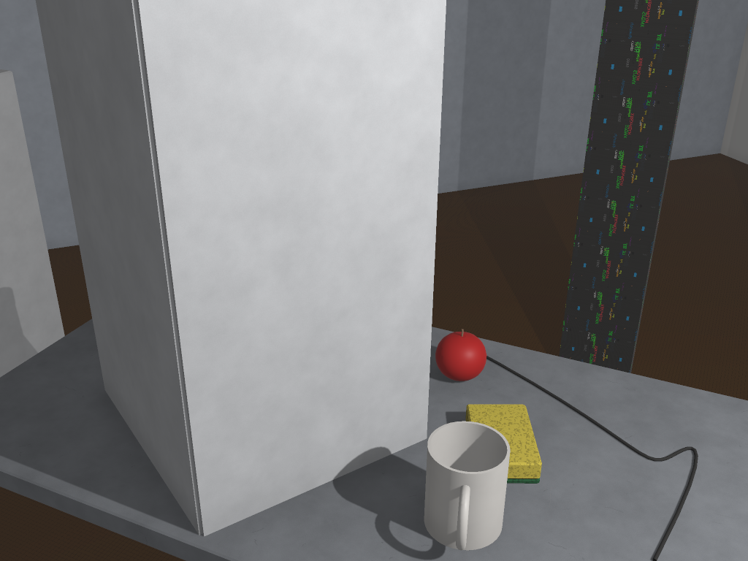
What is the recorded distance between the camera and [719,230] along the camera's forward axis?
3661 millimetres

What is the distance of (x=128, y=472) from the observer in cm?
92.2

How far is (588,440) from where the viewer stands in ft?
3.207

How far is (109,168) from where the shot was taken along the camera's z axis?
76.5 cm

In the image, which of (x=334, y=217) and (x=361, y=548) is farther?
(x=361, y=548)

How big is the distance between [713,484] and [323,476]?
0.442 metres

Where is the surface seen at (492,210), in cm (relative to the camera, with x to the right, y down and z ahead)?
(57.2, -33.6, 385.8)

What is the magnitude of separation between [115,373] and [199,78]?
1.550 ft

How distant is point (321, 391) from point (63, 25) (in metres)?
0.443

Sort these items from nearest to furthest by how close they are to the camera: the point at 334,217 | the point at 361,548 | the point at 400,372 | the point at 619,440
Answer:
the point at 334,217, the point at 361,548, the point at 400,372, the point at 619,440

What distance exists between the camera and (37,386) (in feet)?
3.524

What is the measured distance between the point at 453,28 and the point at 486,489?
10.607 ft

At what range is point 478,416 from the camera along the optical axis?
97.3 centimetres

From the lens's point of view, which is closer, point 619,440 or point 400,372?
point 400,372

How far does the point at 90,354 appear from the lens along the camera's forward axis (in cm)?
114.4

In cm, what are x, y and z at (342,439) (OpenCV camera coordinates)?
(-3.5, 17.8, 89.6)

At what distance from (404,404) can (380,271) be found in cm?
18.6

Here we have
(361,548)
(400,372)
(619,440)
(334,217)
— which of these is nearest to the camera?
(334,217)

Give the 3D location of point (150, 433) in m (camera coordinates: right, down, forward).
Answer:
(-0.252, 0.173, 0.904)

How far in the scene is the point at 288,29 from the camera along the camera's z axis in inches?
26.28

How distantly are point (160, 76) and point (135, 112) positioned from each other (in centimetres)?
4.7

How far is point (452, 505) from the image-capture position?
0.797m

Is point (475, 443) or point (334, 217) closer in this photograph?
point (334, 217)
